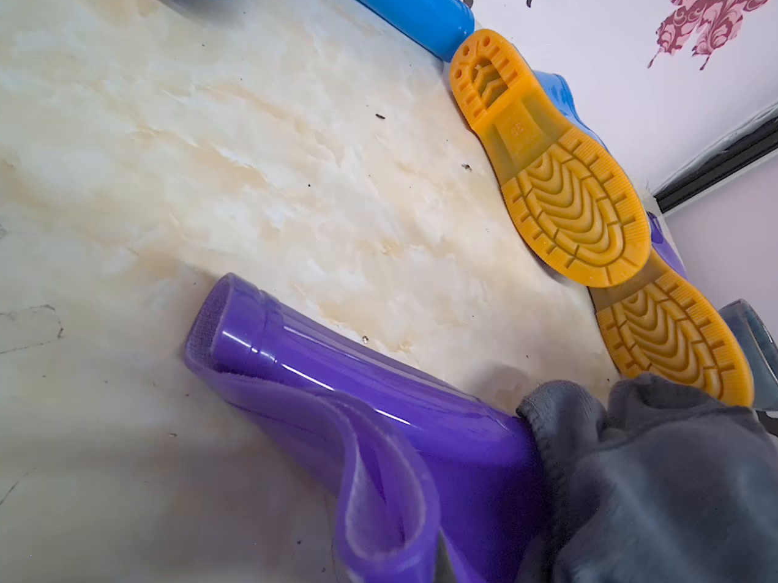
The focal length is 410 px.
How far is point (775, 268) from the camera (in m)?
0.68
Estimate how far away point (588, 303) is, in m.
0.40
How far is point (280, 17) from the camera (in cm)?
26.6
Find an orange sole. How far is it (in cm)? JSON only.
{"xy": [575, 208], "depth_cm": 32.9}
